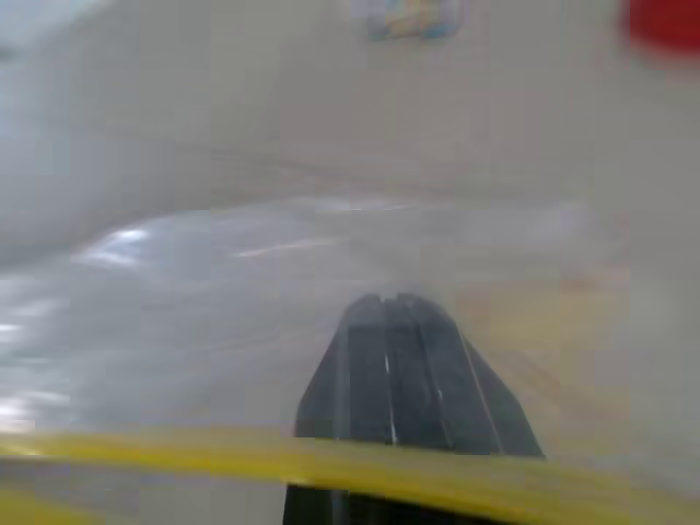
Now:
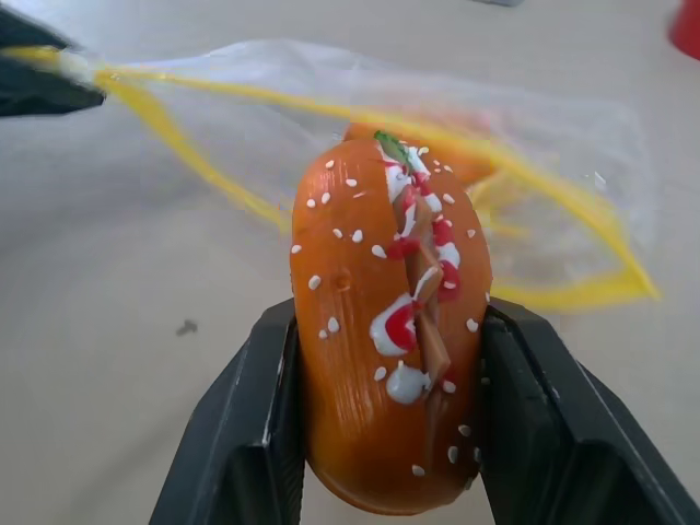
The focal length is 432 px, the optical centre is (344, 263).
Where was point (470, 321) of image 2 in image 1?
moved
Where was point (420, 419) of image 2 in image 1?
moved
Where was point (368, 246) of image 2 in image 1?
moved
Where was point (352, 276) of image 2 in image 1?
moved
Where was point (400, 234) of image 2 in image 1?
moved
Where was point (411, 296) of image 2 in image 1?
moved
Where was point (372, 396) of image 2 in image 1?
out of view
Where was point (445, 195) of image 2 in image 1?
moved
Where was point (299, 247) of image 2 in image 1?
moved
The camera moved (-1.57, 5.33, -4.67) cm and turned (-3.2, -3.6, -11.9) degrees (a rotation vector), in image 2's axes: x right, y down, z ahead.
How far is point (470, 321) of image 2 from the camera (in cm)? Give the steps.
Match in image 1: it moved, so can't triangulate
Estimated depth ≈ 7.2 cm
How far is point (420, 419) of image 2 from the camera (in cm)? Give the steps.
Match in image 1: it moved, so can't triangulate
Estimated depth ≈ 6.3 cm
